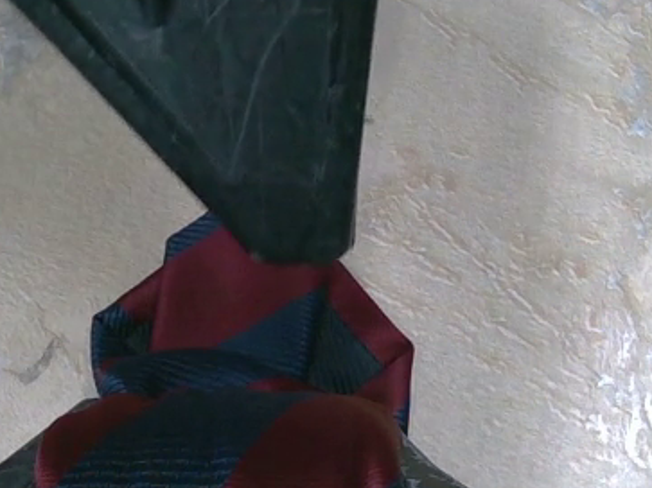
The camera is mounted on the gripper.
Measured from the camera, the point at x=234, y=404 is 4.2 in away.
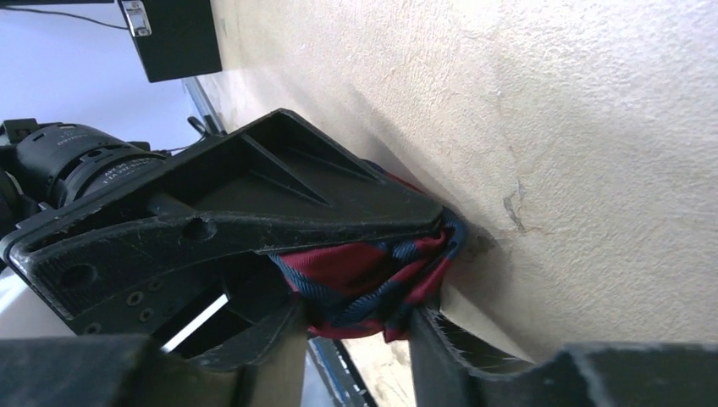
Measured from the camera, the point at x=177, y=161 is 4.9 in away.
